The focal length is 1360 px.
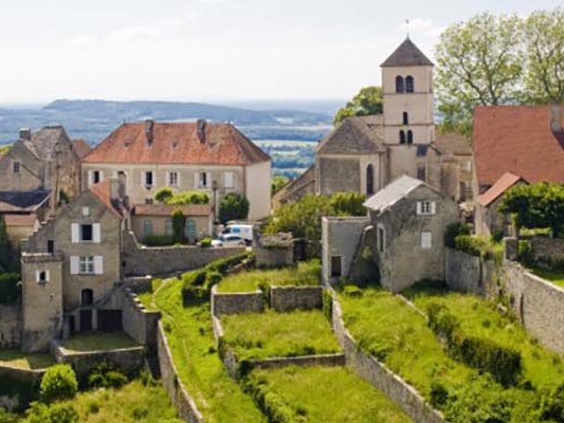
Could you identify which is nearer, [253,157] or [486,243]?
[486,243]

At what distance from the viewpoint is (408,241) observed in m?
46.6

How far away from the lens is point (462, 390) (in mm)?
34041

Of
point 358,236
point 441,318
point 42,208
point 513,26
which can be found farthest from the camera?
point 513,26

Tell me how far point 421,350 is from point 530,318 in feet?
10.4

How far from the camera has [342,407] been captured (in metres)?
37.8

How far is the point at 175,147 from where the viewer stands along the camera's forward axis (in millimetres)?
68496

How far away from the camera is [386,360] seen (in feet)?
127

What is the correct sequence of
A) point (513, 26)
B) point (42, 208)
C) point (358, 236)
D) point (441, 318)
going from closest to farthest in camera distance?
point (441, 318) < point (358, 236) < point (42, 208) < point (513, 26)

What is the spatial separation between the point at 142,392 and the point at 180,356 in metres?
2.02

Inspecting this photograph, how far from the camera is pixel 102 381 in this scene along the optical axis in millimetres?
46951

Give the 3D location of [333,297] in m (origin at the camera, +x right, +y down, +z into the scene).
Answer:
(1.74, 2.92, 46.41)

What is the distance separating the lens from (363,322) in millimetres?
42856

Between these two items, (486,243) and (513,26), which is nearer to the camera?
(486,243)

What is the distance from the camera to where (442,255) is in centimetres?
4674

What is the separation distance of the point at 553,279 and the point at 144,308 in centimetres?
1588

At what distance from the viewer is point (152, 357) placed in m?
47.9

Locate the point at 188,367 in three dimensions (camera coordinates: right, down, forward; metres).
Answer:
(-3.01, 5.04, 44.00)

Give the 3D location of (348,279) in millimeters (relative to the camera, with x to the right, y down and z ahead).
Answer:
(2339, 2409, 48353)

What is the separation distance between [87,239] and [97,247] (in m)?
0.52

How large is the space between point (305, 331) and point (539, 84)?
34.0 meters

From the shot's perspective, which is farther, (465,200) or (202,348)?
(465,200)

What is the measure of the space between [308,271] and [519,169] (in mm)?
11586
